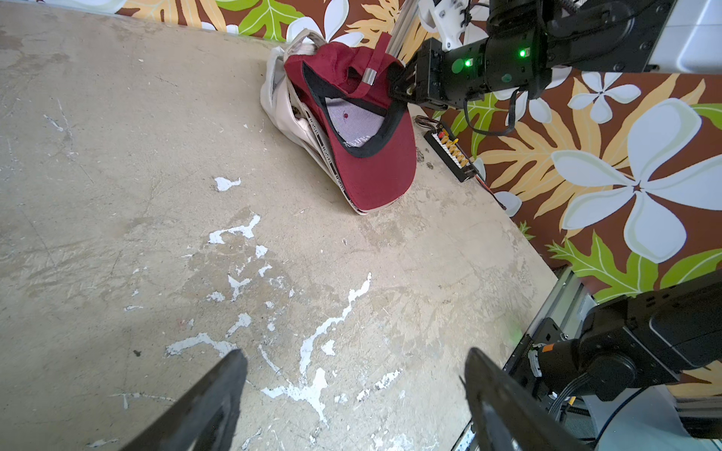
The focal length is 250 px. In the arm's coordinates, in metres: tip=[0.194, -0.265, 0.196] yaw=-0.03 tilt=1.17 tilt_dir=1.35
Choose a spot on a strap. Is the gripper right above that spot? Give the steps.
Strap: pixel (377, 57)
Spot straight below the gripper: (272, 404)
Error right in the image ≈ 0.049 m
Error up in the image ≈ 0.408 m
Image right, in the arm's axes = (cos(yaw), sin(yaw)) = (cos(-0.03), sin(-0.03)) = (1.000, -0.030)
Image up, in the arm's axes = (-sin(yaw), cos(yaw)) = (0.030, 1.000)
Move = error right × image right + error up × image up = 0.049 × (1.000, -0.030) + 0.408 × (0.030, 1.000) = (0.061, 0.407) m
Target = tip + move = (0.194, -0.265) + (0.061, 0.407) = (0.255, 0.142) m
Distance to move = √(0.061² + 0.407²) = 0.412 m
Lined up (within 0.02 m)? 0.412 ≥ 0.02, so no
